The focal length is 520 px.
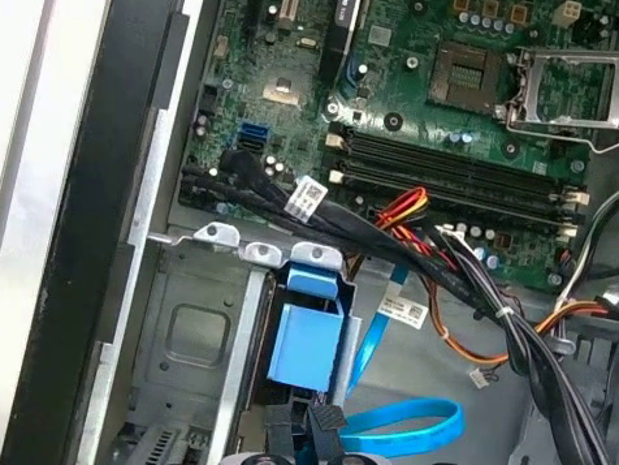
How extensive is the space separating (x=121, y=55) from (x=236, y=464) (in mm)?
122

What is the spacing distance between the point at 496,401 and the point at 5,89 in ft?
1.235

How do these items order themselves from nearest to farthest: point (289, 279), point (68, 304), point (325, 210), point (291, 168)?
point (68, 304) → point (289, 279) → point (325, 210) → point (291, 168)

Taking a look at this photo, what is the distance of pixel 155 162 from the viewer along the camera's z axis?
161mm

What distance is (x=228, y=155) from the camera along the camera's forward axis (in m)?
0.274

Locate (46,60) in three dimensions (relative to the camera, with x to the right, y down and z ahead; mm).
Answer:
(-173, -113, 324)

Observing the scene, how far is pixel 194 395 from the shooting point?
31.9cm

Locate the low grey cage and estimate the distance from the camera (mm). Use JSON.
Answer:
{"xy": [186, 331], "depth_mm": 320}

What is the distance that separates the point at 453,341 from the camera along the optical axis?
31.9cm

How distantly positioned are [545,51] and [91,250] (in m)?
0.296

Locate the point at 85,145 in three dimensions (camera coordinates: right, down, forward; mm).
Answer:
(-69, -27, 153)

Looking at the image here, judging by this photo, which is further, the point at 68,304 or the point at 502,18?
the point at 502,18

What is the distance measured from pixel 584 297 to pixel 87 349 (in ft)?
1.007

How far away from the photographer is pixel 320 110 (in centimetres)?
31.9

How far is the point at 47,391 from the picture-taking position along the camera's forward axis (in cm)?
14.9

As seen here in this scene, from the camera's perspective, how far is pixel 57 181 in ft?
1.053

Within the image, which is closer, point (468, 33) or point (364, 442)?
point (364, 442)

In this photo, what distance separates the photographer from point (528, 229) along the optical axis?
1.072 feet
